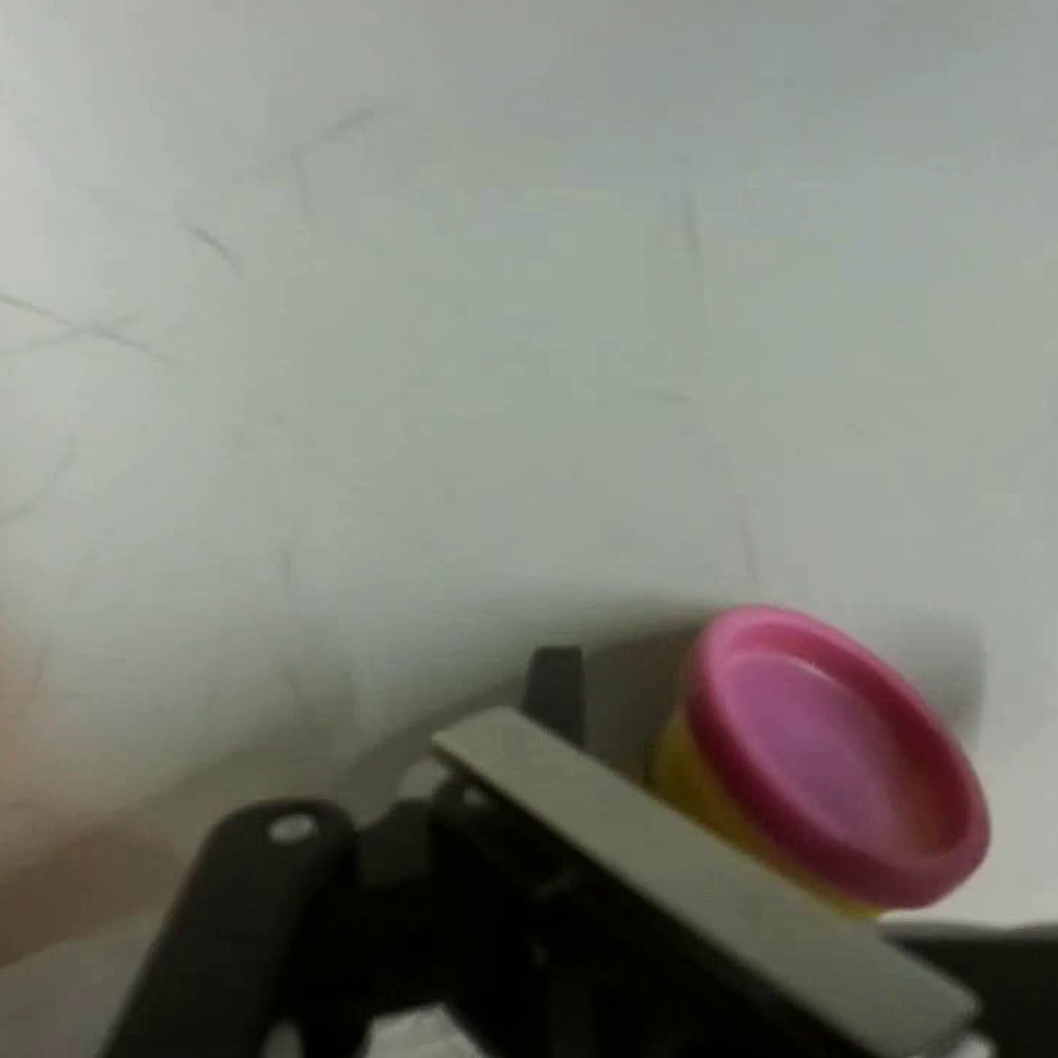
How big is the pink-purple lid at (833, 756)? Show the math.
Real size ≈ 5.4 cm
Opposite edges: (705, 628), (958, 882)
Size in pixels = √((958 - 705)² + (882 - 628)²) = 359 px
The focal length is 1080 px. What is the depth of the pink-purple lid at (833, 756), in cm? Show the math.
Depth = focal length × real size / size in pixels = 1080 × 5.4 / 359 = 16.2 cm
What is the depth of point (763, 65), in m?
0.17
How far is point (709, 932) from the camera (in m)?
0.08
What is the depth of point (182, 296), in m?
0.19
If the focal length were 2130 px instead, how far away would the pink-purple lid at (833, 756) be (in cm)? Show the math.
Depth = focal length × real size / size in pixels = 2130 × 5.4 / 359 = 32.0 cm
